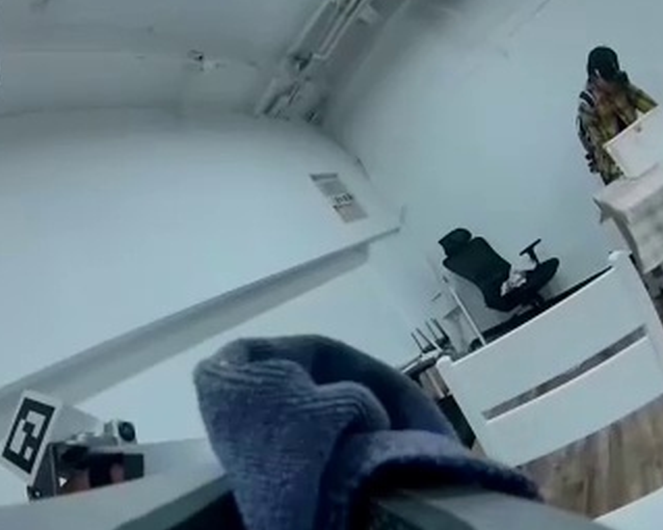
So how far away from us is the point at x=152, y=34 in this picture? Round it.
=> 169 cm
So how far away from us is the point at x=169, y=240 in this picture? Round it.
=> 154 cm
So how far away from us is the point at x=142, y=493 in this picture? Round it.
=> 6 cm
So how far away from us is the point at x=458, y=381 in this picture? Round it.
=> 48 cm
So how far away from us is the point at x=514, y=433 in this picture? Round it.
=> 44 cm
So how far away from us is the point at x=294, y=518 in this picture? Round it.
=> 7 cm
